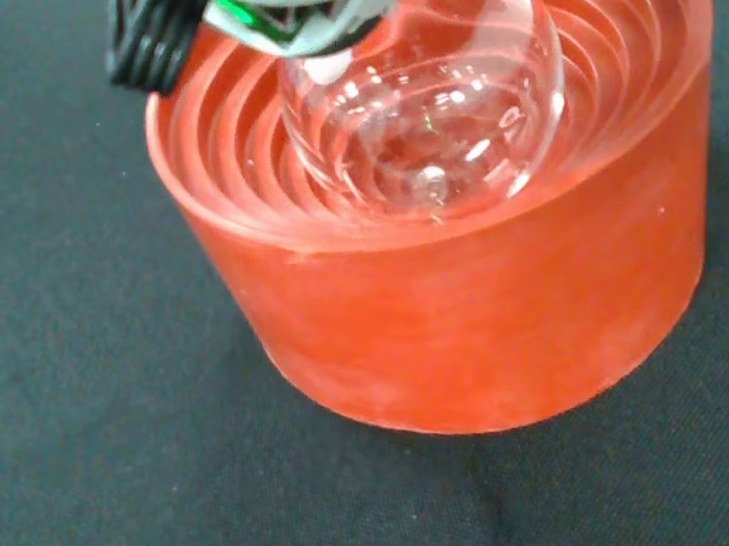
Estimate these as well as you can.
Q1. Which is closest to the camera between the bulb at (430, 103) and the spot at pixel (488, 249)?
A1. The spot at pixel (488, 249) is closer.

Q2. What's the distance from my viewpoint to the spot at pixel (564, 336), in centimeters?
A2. Depth: 13.4 cm.

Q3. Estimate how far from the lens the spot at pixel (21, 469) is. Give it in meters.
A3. About 0.171 m from the camera.

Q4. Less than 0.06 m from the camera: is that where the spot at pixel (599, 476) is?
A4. no

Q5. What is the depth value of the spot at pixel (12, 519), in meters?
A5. Looks like 0.164 m.

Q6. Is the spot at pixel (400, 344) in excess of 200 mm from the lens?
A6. no

